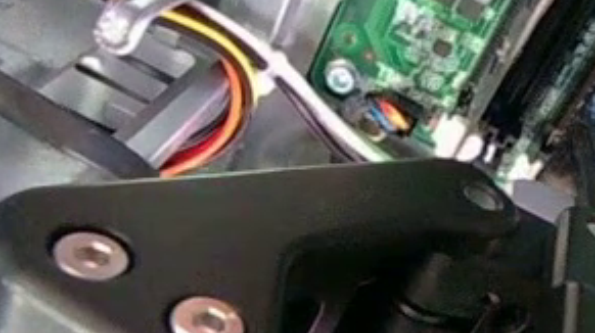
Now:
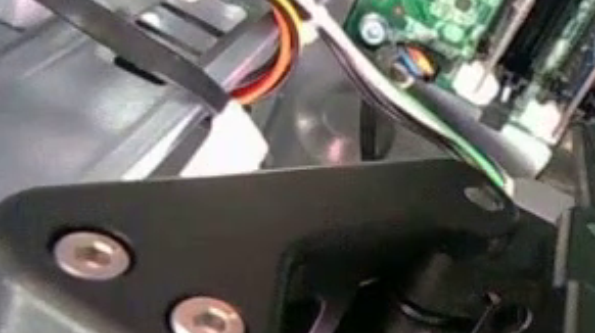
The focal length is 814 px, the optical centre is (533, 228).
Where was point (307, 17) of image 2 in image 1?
[263, 66]
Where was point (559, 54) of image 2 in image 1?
[552, 104]
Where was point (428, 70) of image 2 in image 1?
[402, 125]
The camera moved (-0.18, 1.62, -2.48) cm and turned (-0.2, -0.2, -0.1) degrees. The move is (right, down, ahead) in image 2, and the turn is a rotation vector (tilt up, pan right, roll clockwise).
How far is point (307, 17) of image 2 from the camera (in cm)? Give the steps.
Same point in image 1: (263, 66)
Lens distortion: small
With the camera's turn undone = (263, 66) rotated by (0.2, 0.2, 0.1) degrees = (266, 63)
Parallax in y = 63 − 17 = 46 px
Pixels from centre = 63 − 228 = -165 px
Depth = (focal length × move down − pixels from centre × move ahead) ÷ parallax = (814 × 1.62 − (-165) × (-2.48)) ÷ 46 = (1318.68 − 409.2) ÷ 46 = 909.48 ÷ 46 = 19.8 cm
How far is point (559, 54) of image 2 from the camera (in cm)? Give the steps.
Same point in image 1: (552, 104)
Lens distortion: small
With the camera's turn undone = (552, 104) rotated by (0.2, 0.2, 0.1) degrees = (555, 101)
Parallax in y = 101 − 54 = 47 px
Pixels from centre = 101 − 228 = -127 px
Depth = (focal length × move down − pixels from centre × move ahead) ÷ parallax = (814 × 1.62 − (-127) × (-2.48)) ÷ 47 = (1318.68 − 314.96) ÷ 47 = 1003.72 ÷ 47 = 21.4 cm
